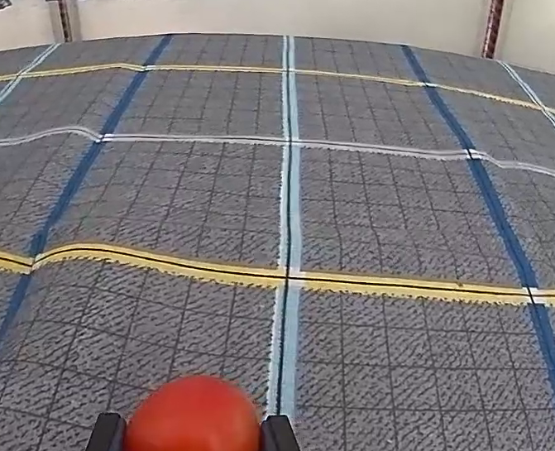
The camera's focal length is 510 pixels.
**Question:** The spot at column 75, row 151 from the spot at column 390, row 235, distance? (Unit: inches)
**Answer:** 6.7

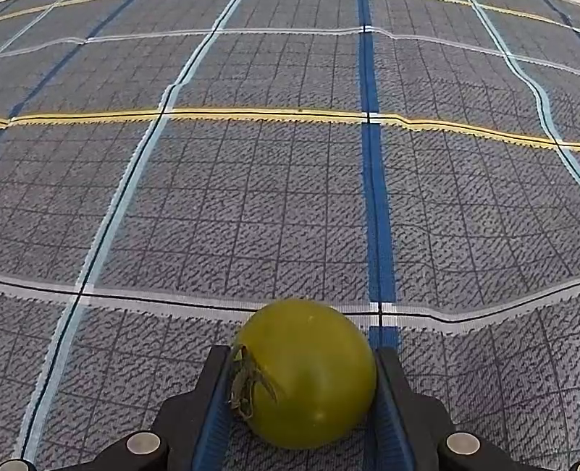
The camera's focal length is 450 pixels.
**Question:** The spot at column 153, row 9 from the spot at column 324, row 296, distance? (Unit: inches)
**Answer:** 12.0

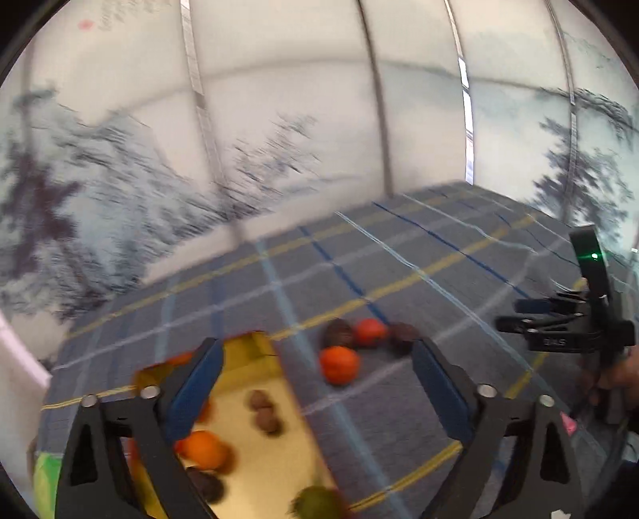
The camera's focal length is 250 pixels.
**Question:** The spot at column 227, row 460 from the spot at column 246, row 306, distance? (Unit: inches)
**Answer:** 9.0

